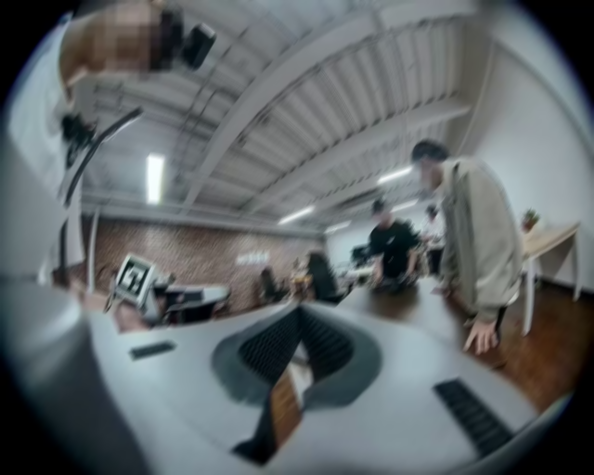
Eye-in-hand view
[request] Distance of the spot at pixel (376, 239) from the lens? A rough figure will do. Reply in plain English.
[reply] In camera coordinates, the spot at pixel (376, 239) has a depth of 136 centimetres.
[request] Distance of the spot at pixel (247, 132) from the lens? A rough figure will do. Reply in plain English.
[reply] The camera depth at the spot at pixel (247, 132) is 166 centimetres.
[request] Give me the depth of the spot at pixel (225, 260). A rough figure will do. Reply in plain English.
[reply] The z-distance from the camera to the spot at pixel (225, 260) is 329 centimetres.
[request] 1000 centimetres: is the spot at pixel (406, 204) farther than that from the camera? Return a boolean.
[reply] False
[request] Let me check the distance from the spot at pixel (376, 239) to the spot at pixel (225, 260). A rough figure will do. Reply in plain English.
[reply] A string stretched from the spot at pixel (376, 239) to the spot at pixel (225, 260) would measure 337 centimetres.
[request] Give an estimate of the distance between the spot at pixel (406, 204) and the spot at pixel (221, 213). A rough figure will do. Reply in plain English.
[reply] Taking depth into account, the spot at pixel (406, 204) and the spot at pixel (221, 213) are 595 centimetres apart.
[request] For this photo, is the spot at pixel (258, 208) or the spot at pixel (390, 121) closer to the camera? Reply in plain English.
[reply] Checking the spot at pixel (258, 208) against the spot at pixel (390, 121), the one with less depth is the spot at pixel (390, 121).
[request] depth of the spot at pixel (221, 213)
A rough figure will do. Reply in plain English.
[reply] Seen from the camera, the spot at pixel (221, 213) lies at a depth of 324 centimetres.
